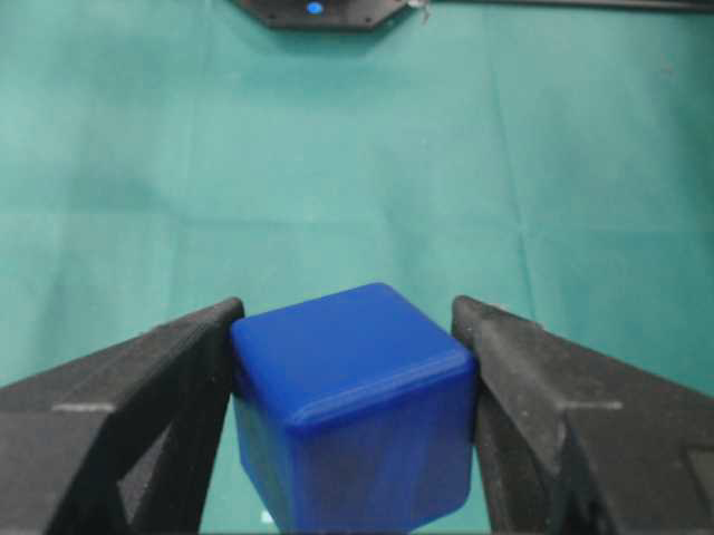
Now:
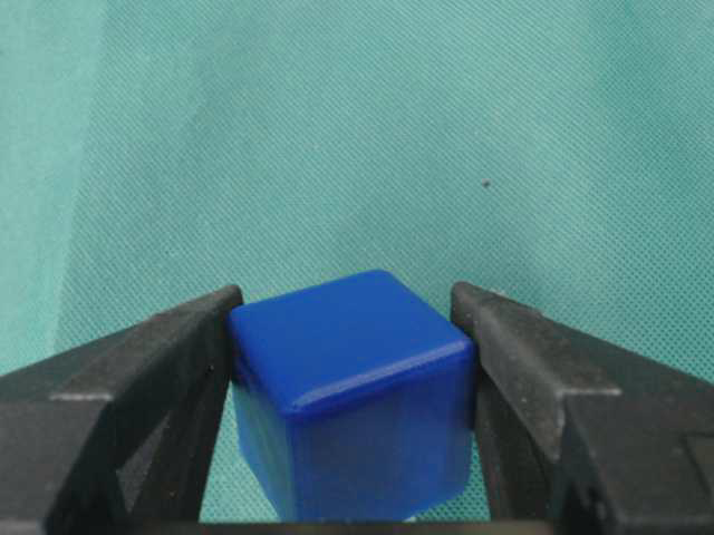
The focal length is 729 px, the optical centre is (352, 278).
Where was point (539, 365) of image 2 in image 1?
on the gripper
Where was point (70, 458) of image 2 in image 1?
on the gripper
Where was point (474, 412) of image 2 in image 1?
on the gripper
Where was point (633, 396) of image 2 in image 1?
on the gripper
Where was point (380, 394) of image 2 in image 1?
moved
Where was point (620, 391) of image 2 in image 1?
on the gripper
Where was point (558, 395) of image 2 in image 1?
on the gripper
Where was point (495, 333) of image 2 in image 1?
on the gripper
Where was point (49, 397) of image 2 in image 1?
on the gripper
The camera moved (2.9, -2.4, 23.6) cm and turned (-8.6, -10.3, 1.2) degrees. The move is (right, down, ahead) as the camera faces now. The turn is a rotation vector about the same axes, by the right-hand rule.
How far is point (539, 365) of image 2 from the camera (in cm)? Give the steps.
Same point in image 1: it moves with the camera, so can't triangulate
Depth by eye ≈ 10.3 cm
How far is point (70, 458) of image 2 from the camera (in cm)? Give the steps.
Same point in image 1: it moves with the camera, so can't triangulate
Depth by eye ≈ 8.1 cm
